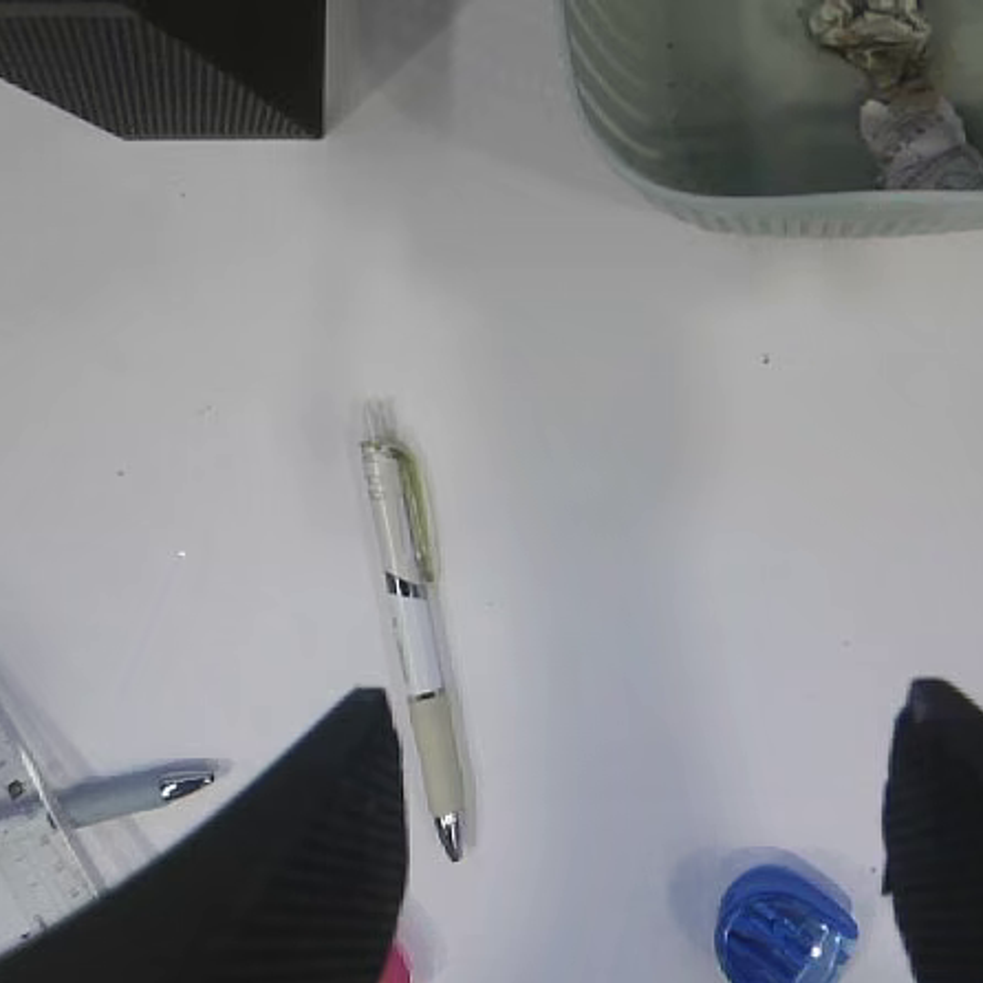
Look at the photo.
<question>For a straight-on approach to the blue pencil sharpener at pixel [787, 937], what lateral and vertical repositioning does the gripper need first in cm?</question>
<answer>Right: 4.7 centimetres, down: 18.7 centimetres.</answer>
<question>What's the distance from the claw tips to the white pen at pixel [391, 472] in cm?</question>
<answer>Around 24.5 centimetres.</answer>
<question>Please estimate how far the blue pencil sharpener at pixel [787, 937] lies ahead of the gripper tips along its pointing axis. (Unit: cm)</question>
<answer>Around 14.1 centimetres.</answer>
